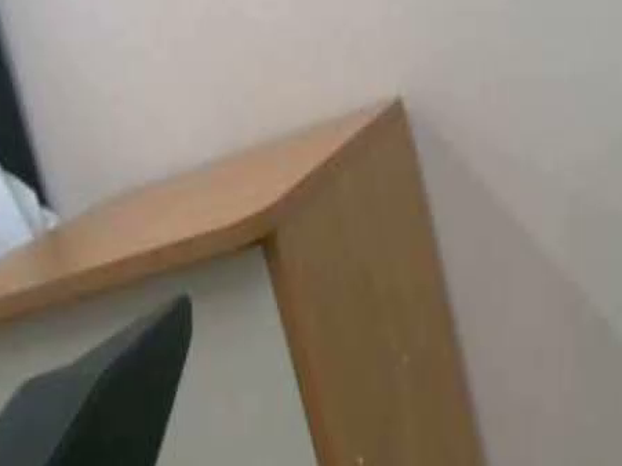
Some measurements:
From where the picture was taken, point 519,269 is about 710 millimetres away.
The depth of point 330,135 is 637 millimetres.
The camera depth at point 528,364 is 729 millimetres.
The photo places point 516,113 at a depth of 673 millimetres.
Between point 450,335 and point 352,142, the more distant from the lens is point 450,335.
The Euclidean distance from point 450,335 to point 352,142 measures 250 millimetres.
